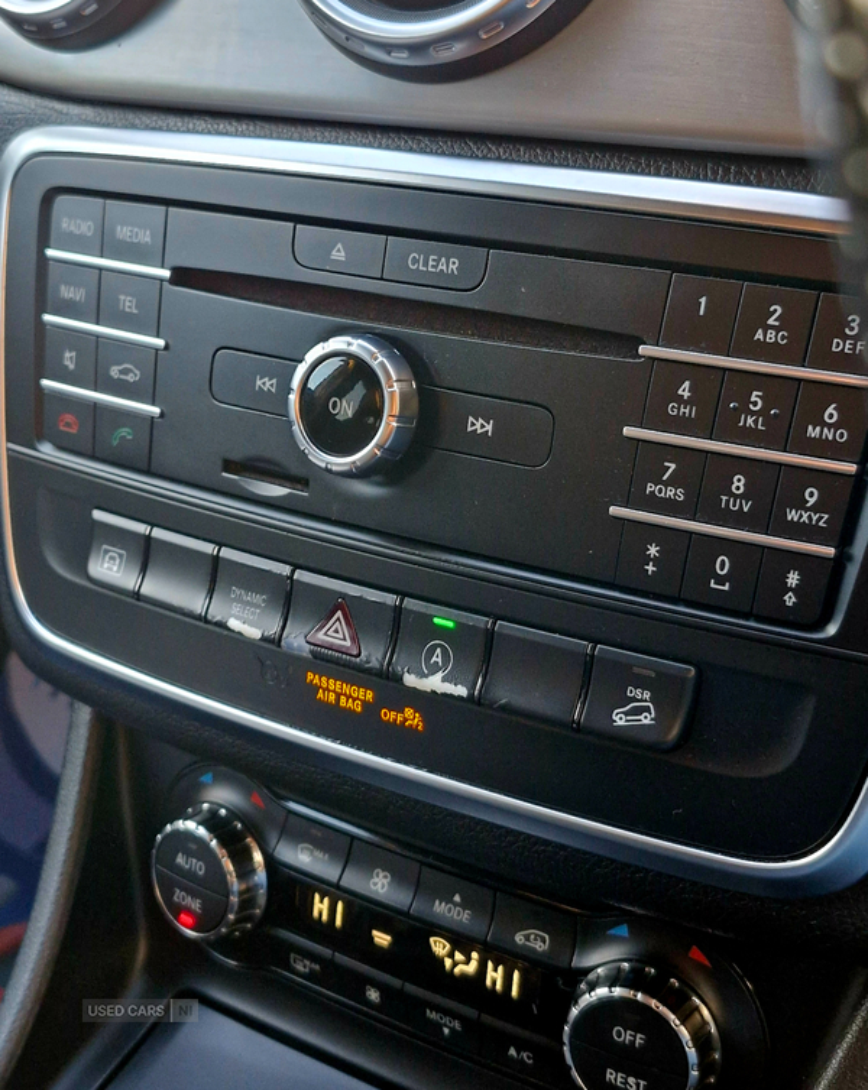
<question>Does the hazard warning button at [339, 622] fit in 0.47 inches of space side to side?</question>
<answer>Nope.</answer>
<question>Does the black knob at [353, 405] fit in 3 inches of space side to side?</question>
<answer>Yep.</answer>
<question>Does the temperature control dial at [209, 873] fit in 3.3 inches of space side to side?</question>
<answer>Yep.</answer>
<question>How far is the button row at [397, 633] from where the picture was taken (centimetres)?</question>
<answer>Roughly 39.0 centimetres from the viewpoint.</answer>
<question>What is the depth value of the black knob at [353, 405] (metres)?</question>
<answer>It's roughly 0.375 metres from the lens.</answer>
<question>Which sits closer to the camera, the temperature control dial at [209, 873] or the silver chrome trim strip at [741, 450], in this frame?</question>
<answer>The silver chrome trim strip, I think.</answer>
